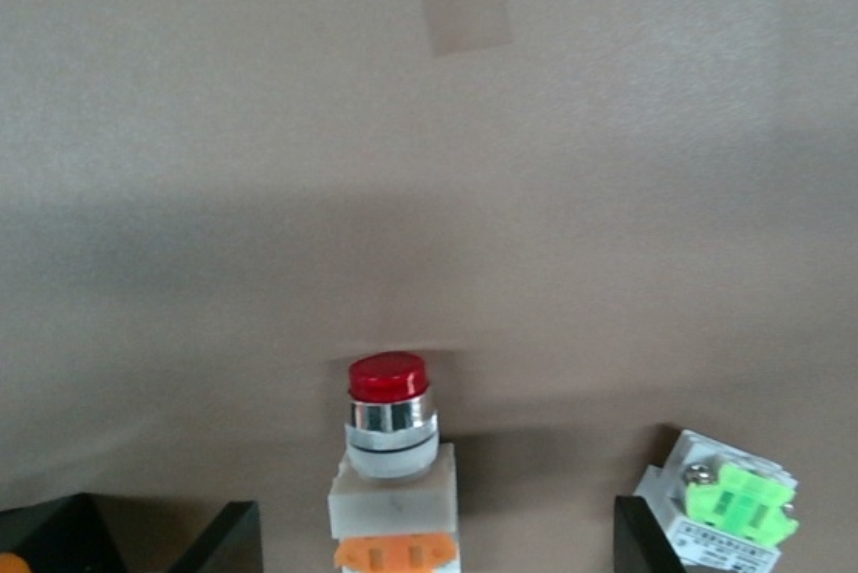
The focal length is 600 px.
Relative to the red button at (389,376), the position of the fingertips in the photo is lower.
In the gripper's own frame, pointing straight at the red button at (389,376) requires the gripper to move up.
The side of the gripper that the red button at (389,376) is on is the left.
